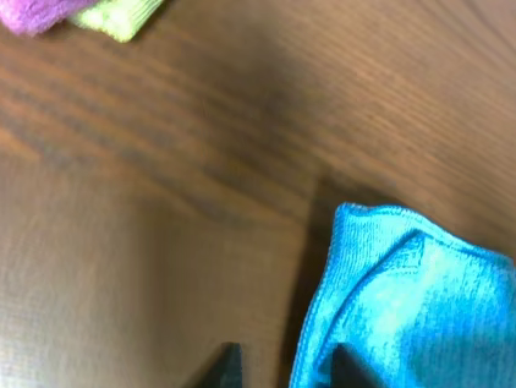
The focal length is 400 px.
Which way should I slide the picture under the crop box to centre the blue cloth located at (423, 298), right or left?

left

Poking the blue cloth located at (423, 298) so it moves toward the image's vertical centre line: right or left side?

right

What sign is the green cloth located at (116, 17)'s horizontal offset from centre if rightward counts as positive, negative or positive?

negative

